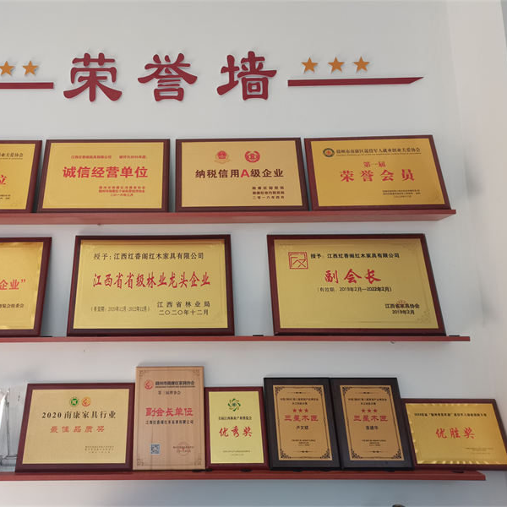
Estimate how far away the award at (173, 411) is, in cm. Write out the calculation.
Endpoints: (168, 366), (168, 470)
Physical size ≈ 37.4 cm
Size in pixels = 470 − 366 = 104 px
Focal length ≈ 510 px
Depth = focal length × physical size ÷ size in pixels = 510 × 37.4 ÷ 104 = 183.4 cm
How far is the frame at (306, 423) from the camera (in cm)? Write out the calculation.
Endpoints: (301, 377), (301, 469)
Physical size ≈ 31.8 cm
Size in pixels = 469 − 377 = 92 px
Depth = focal length × physical size ÷ size in pixels = 510 × 31.8 ÷ 92 = 176.3 cm
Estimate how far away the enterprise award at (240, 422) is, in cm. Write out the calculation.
Endpoints: (236, 386), (236, 467)
Physical size ≈ 29.1 cm
Size in pixels = 467 − 386 = 81 px
Depth = focal length × physical size ÷ size in pixels = 510 × 29.1 ÷ 81 = 183.2 cm
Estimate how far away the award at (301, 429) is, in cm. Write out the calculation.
Endpoints: (301, 377), (301, 469)
Physical size ≈ 31.9 cm
Size in pixels = 469 − 377 = 92 px
Depth = focal length × physical size ÷ size in pixels = 510 × 31.9 ÷ 92 = 176.8 cm
